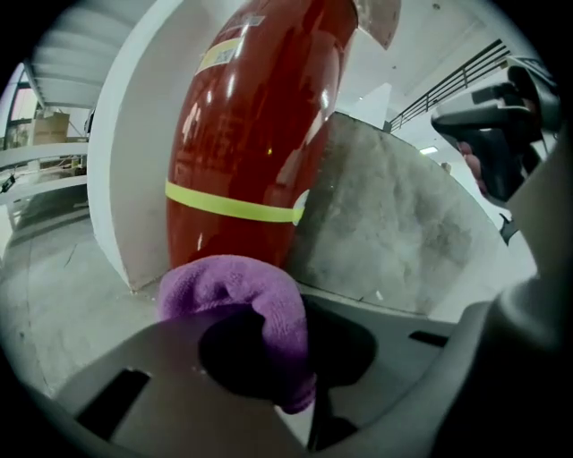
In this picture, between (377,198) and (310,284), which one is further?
(310,284)

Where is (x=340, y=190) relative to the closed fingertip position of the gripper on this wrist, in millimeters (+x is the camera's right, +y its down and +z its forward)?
(76, -112, 80)

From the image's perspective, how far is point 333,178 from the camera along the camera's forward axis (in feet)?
0.616

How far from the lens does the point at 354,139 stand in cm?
16.5

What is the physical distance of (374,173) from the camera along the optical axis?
0.566ft

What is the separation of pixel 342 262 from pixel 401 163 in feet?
0.619

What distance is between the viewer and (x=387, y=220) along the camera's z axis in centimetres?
18.5

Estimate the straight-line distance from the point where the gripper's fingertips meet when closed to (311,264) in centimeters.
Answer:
12.5

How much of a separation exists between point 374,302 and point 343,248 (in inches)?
5.68

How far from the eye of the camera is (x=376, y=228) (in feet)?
0.629

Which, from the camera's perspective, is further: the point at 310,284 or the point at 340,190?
the point at 310,284

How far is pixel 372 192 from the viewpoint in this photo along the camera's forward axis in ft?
0.592

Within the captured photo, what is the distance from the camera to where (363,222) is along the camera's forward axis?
194 mm

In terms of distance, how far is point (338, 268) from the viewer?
0.221m

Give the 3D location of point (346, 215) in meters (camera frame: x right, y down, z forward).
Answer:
(0.096, -0.023, 0.197)

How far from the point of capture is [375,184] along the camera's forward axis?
0.580 ft

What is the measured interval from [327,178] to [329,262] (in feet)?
0.450

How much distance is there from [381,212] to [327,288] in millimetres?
163

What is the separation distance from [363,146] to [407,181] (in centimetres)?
9.1

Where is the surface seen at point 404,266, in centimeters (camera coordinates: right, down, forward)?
(21.7, 6.6, 19.5)

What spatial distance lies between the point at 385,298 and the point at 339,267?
128 mm

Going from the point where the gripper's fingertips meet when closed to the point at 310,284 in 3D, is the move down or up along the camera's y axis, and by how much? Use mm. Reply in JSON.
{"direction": "down", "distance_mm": 47}

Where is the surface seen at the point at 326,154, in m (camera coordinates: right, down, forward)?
(0.062, -0.112, 0.181)
